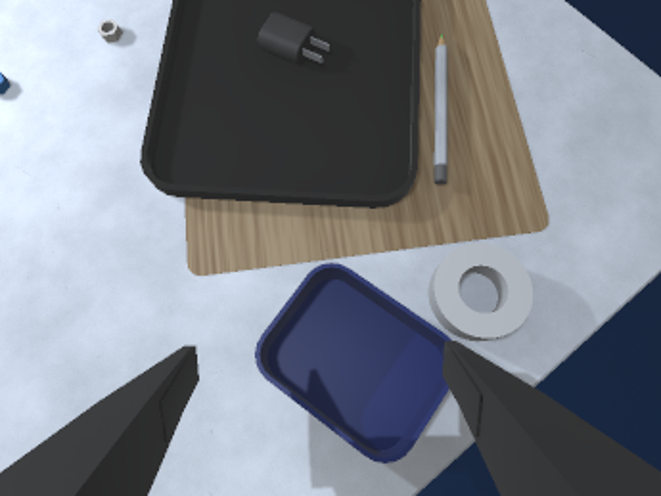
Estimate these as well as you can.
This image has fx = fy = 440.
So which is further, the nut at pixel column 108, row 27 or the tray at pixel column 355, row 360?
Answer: the nut
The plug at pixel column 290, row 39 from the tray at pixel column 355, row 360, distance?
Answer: approximately 25.1 cm
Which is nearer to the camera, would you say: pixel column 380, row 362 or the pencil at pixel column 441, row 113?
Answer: pixel column 380, row 362
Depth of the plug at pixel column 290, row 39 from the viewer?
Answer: approximately 35.3 cm
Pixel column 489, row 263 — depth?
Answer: approximately 29.5 cm
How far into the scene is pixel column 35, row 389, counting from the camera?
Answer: approximately 29.1 cm
